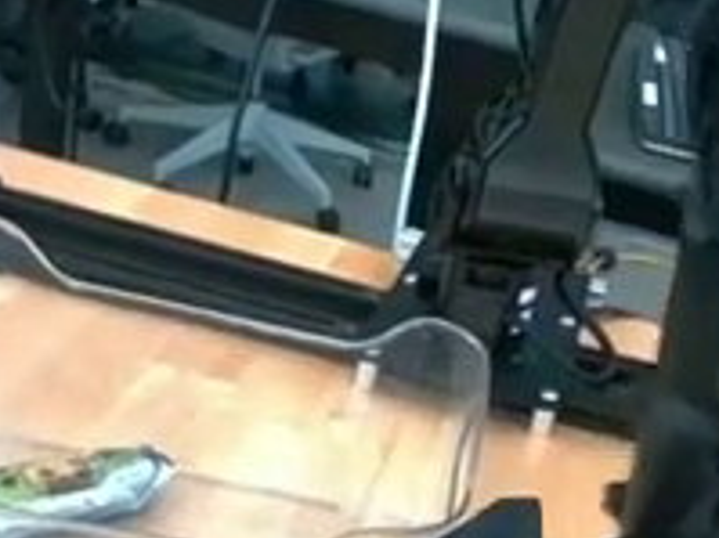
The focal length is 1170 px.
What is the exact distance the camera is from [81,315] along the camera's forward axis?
28.48 inches

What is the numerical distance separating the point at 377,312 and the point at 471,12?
349 millimetres

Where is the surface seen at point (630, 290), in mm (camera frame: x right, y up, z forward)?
(211, -16, 895)

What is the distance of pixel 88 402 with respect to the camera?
2.116ft

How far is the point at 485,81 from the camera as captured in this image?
97.3cm

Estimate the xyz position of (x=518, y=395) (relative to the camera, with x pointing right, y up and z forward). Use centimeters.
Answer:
(9.6, -7.6, 69.7)

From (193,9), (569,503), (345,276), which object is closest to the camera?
(569,503)

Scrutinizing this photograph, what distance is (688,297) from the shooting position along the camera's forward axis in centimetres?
36.2

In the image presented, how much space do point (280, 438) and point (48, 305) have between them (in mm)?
176

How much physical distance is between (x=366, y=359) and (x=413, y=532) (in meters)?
0.152

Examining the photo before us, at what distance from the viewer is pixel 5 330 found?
69.7cm

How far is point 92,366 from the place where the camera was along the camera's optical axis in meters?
0.676

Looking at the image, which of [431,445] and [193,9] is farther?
[193,9]

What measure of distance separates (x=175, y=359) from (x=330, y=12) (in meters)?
0.418

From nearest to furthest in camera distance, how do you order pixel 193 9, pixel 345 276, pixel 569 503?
1. pixel 569 503
2. pixel 345 276
3. pixel 193 9

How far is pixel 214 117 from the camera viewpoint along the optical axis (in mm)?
3426

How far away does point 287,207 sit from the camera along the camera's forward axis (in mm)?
3044

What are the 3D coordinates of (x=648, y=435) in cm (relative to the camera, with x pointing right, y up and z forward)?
(9.7, -5.6, 38.4)

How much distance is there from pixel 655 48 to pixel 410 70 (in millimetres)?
379

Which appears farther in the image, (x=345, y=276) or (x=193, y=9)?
(x=193, y=9)

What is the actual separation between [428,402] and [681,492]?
0.338 m

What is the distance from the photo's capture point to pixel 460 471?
2.080ft
